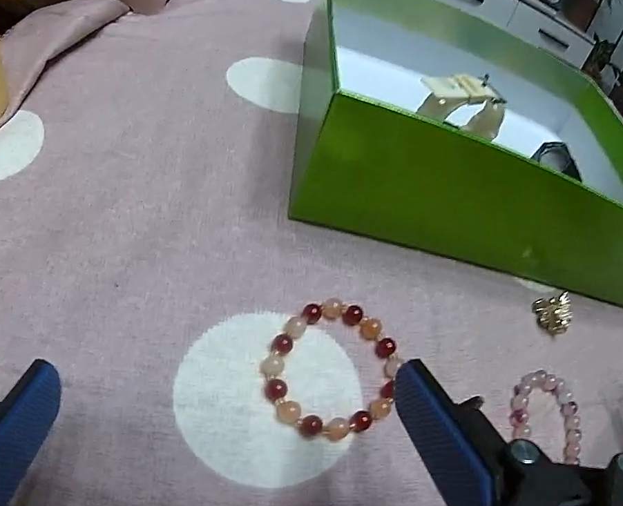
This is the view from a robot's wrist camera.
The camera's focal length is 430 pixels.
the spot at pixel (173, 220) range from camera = 18.1 centimeters
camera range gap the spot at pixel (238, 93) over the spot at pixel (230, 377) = 10.2 centimeters
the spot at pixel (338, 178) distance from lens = 17.9 centimeters
